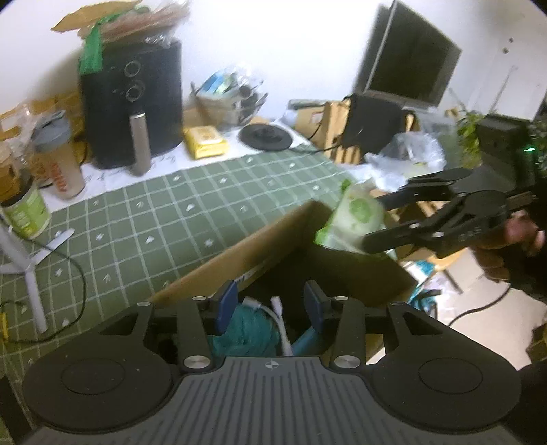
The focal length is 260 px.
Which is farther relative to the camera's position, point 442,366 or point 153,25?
point 153,25

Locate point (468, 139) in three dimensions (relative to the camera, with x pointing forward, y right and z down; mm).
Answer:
(1055, 1119, -505)

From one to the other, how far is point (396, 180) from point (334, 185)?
265mm

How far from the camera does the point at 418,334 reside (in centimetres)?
7.7

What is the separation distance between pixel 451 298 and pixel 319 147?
1.289 metres

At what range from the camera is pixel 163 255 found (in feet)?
1.331

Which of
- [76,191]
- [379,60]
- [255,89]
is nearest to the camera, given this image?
[76,191]

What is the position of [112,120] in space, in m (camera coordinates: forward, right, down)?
(0.425, -0.336, -0.228)

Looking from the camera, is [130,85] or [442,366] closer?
[442,366]

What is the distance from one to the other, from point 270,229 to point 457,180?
210 mm

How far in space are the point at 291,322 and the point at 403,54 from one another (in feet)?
4.589

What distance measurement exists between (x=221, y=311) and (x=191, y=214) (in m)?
0.400

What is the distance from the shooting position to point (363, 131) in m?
0.748

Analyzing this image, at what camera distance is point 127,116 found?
0.436 meters

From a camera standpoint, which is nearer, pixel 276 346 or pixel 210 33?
pixel 276 346

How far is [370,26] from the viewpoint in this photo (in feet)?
2.854

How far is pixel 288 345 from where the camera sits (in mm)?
275

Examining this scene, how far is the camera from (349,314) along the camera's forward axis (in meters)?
0.088

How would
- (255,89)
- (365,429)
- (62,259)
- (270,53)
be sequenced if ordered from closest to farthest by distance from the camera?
(365,429), (62,259), (255,89), (270,53)

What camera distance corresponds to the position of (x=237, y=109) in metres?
0.618

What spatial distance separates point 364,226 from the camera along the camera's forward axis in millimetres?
229

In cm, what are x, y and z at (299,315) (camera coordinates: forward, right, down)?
(36.2, 4.2, 13.0)

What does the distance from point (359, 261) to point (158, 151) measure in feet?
1.703
